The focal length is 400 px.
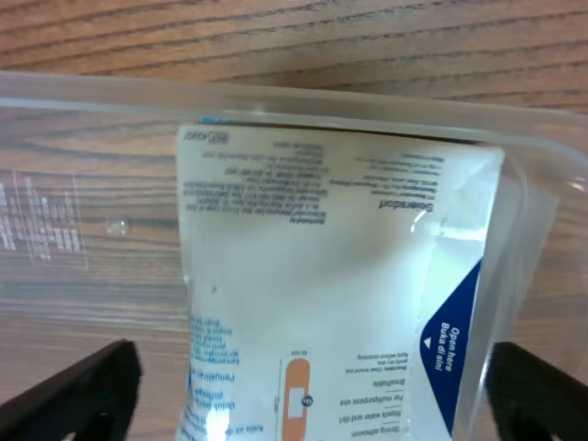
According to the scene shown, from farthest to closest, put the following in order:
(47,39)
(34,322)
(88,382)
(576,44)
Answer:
1. (34,322)
2. (47,39)
3. (576,44)
4. (88,382)

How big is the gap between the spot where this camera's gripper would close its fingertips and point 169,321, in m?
0.13

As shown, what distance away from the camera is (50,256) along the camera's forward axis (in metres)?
0.20

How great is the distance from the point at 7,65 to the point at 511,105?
21.3 cm

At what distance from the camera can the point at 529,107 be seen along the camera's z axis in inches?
6.11

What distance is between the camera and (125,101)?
17.4cm

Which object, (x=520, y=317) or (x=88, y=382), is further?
(x=520, y=317)

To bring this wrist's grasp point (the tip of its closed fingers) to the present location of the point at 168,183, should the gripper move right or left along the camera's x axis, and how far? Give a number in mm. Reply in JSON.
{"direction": "left", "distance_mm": 60}

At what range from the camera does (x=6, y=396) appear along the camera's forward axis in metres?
0.24

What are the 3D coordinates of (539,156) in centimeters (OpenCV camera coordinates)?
(10.2, -2.7, 16.1)

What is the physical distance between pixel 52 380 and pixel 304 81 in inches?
5.22

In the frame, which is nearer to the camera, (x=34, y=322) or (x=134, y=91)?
(x=134, y=91)

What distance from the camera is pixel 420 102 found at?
160mm

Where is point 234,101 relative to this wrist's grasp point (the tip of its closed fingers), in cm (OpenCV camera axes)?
(-2.8, -8.5, 7.3)

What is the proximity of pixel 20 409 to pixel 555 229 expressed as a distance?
0.19 metres

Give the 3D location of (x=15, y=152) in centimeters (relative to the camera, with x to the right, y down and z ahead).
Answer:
(-12.9, -3.2, 18.7)

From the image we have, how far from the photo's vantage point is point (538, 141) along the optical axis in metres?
0.16

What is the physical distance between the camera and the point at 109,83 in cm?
17.2

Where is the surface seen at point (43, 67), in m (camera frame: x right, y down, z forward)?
(-0.108, -0.066, 0.173)

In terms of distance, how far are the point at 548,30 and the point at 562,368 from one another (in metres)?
0.16

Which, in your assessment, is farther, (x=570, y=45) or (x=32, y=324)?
(x=32, y=324)

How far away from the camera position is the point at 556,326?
18.5 cm

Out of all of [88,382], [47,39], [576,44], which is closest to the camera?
[88,382]

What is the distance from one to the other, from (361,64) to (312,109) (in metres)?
0.03

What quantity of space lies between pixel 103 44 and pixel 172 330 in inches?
5.45

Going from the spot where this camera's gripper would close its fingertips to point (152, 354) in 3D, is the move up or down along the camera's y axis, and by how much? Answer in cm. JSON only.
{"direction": "down", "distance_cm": 3.8}

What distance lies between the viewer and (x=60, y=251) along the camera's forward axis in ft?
0.66
